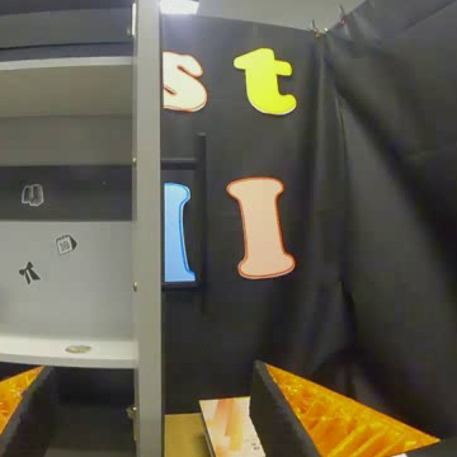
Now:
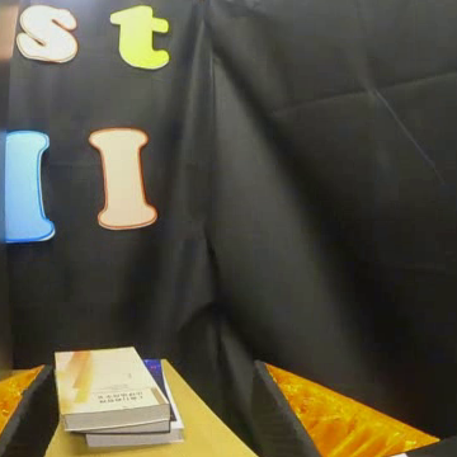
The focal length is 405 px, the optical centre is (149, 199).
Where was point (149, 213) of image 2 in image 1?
[287, 262]
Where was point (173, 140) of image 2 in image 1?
[305, 187]
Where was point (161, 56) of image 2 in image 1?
[288, 101]
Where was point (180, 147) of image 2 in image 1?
[313, 194]
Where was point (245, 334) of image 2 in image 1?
[377, 376]
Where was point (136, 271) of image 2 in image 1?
[272, 318]
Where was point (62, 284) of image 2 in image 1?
[204, 335]
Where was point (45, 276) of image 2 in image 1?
[187, 327]
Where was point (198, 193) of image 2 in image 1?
[332, 240]
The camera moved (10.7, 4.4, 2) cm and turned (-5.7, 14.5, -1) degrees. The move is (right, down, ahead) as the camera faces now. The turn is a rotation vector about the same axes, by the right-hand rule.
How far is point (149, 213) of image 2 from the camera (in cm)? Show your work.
In image 1: (287, 262)
Lens distortion: too large to triangulate
Depth by eye ≈ 117.8 cm
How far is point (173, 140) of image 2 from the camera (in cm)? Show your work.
In image 1: (305, 187)
Lens distortion: too large to triangulate
Depth by eye ≈ 124.0 cm
